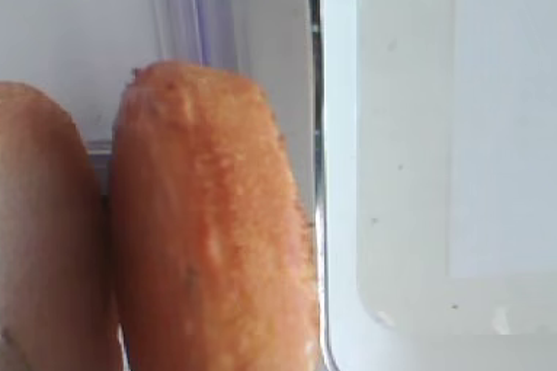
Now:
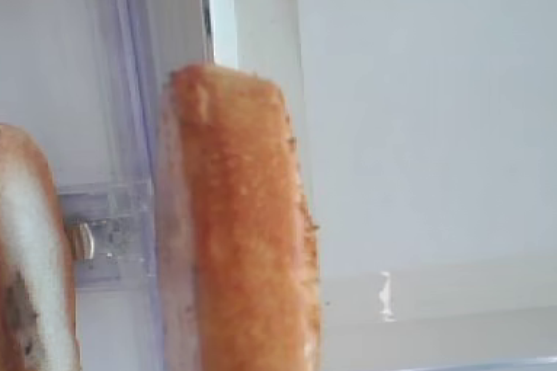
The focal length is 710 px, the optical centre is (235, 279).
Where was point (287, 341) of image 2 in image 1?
moved
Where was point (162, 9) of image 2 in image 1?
out of view
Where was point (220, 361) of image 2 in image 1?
moved
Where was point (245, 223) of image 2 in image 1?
moved
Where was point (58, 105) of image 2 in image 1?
[92, 32]
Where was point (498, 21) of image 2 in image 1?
out of view
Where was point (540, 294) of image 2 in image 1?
out of view
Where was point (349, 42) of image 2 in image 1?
out of view
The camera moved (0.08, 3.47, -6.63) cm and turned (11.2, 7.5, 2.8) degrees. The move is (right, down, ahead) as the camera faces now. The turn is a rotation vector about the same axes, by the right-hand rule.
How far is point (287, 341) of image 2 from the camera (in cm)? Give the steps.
Same point in image 1: it moved, so can't triangulate
Depth ≈ 9.8 cm
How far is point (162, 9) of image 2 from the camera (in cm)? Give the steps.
Same point in image 1: out of view, so can't triangulate
Depth ≈ 22.4 cm
